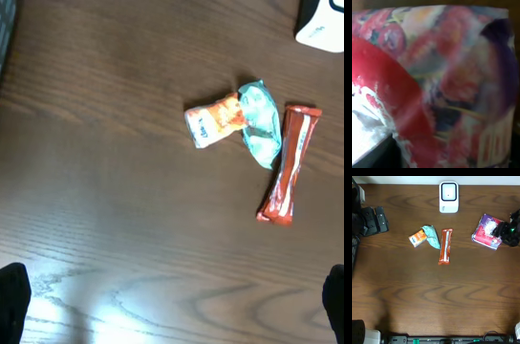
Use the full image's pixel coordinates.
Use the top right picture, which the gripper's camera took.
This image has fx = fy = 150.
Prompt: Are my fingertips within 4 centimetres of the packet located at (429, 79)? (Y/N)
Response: N

